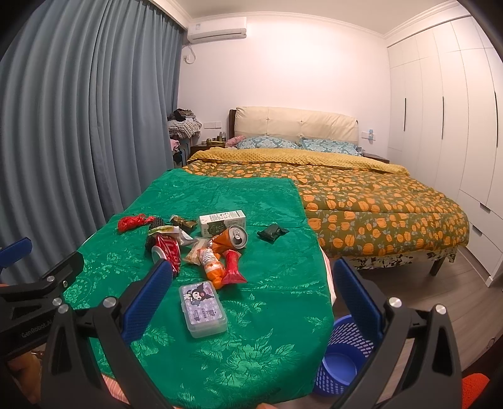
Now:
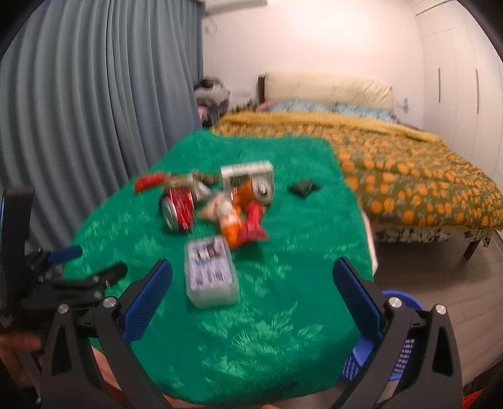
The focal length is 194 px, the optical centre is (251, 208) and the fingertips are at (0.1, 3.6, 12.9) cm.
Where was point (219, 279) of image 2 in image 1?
[212, 315]
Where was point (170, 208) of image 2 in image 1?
[159, 253]
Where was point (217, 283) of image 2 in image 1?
[211, 318]
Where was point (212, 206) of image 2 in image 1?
[195, 251]
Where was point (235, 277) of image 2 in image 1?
[223, 312]
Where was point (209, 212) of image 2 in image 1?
[193, 257]
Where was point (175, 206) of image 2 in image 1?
[164, 252]
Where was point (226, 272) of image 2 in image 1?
[217, 309]
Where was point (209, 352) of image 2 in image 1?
[210, 370]
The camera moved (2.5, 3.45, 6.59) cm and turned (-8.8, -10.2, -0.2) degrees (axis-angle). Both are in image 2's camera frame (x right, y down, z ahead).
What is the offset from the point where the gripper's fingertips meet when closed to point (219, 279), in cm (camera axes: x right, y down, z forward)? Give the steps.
In image 1: (212, 315)
Lens distortion: too large to triangulate
Depth: about 20.5 cm
Right of the camera: about -3.5 cm
Down from the camera: about 8.0 cm
From the fingertips = (right, down, depth) - fingertips = (-3.5, 8.0, 20.5) - (0.1, 3.6, 12.9) = (-3.6, 4.4, 7.6) cm
Is that point where the fingertips would close? no
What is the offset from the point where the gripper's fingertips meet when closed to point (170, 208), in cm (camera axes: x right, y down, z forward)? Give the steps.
In image 1: (159, 253)
Lens distortion: too large to triangulate
Depth: about 30.9 cm
Right of the camera: about -13.7 cm
Down from the camera: about 0.0 cm
From the fingertips = (right, down, depth) - fingertips = (-13.7, 0.0, 30.9) - (0.1, 3.6, 12.9) = (-13.8, -3.6, 18.0) cm
Is that point where the fingertips would close? no
